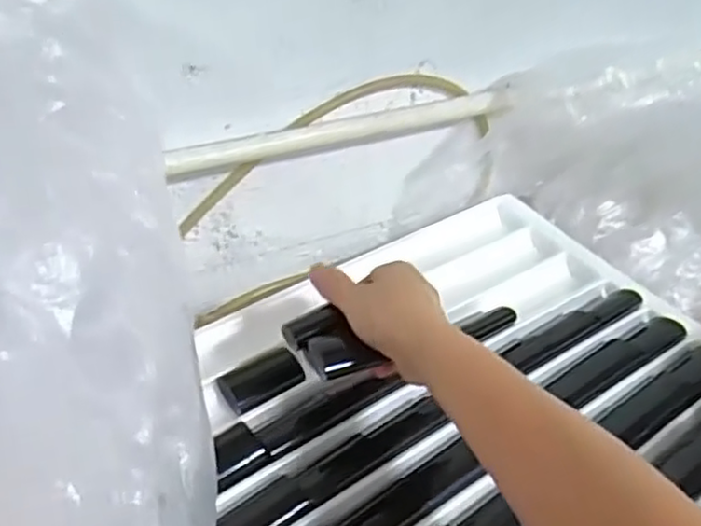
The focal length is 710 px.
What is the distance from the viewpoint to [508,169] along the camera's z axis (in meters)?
0.719

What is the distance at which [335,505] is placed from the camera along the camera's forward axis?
434 millimetres

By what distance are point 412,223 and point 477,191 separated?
79mm

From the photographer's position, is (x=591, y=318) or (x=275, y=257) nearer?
(x=591, y=318)

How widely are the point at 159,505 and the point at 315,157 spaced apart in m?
0.395

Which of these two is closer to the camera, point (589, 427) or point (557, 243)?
point (589, 427)

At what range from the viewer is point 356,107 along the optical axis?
0.615 m

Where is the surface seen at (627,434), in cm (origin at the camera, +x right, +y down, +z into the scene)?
(19.9, 12.3, 50.7)

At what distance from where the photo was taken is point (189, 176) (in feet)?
1.883

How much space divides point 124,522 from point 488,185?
53.4 centimetres

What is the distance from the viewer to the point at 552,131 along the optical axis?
2.198 feet

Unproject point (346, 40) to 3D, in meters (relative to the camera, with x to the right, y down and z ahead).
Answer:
(-0.003, -0.184, 0.583)

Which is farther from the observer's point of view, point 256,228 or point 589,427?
point 256,228

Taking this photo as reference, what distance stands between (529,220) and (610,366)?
20.0 cm

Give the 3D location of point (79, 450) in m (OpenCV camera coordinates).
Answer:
(-0.106, 0.073, 0.276)

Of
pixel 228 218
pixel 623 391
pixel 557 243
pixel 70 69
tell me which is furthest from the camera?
pixel 557 243

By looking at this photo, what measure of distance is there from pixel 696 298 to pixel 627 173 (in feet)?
0.458

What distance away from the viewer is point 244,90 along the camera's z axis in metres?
0.562

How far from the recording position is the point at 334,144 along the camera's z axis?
0.602m

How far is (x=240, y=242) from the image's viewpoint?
0.626 m

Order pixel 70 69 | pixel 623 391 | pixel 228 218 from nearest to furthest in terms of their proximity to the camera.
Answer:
pixel 70 69 < pixel 623 391 < pixel 228 218

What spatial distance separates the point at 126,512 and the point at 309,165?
0.403 meters

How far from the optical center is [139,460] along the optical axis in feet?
0.926
